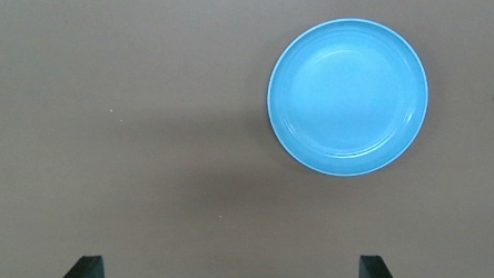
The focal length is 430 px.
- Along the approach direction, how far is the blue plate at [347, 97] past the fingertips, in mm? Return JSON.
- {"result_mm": 386}
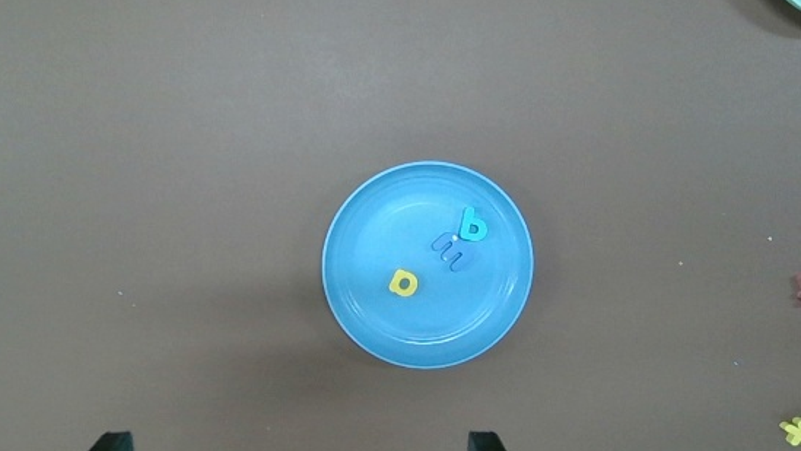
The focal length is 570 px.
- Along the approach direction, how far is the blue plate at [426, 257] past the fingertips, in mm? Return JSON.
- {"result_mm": 381}
